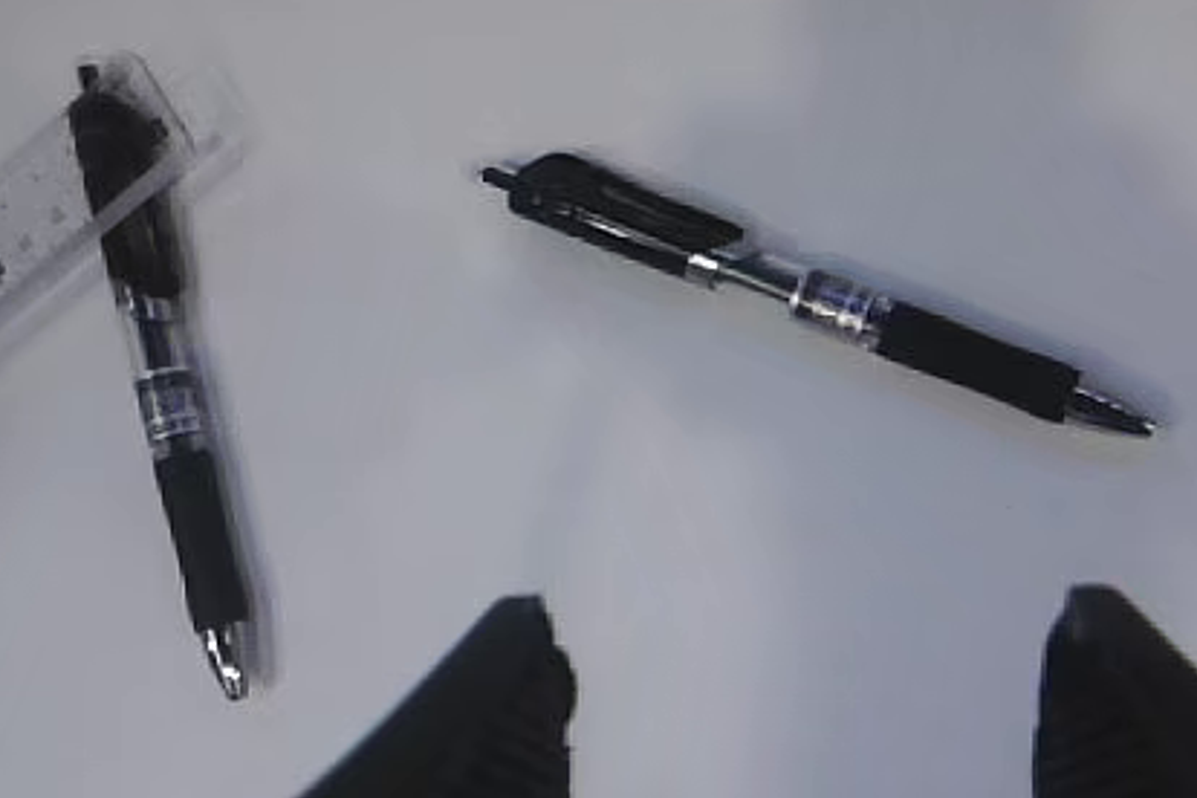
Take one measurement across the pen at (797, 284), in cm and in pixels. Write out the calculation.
Actual size ≈ 14.8 cm
Opposite edges: (499, 165), (1154, 427)
Size in pixels = √((1154 - 499)² + (427 - 165)²) = 705 px
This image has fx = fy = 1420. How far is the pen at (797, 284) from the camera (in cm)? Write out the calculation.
Depth = focal length · actual size / size in pixels = 1420 · 14.8 / 705 = 29.8 cm
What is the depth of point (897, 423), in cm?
28.2
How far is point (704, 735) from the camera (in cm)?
28.7
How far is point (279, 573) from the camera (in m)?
0.31
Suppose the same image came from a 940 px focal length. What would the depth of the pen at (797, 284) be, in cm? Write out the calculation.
Depth = focal length · actual size / size in pixels = 940 · 14.8 / 705 = 19.7 cm
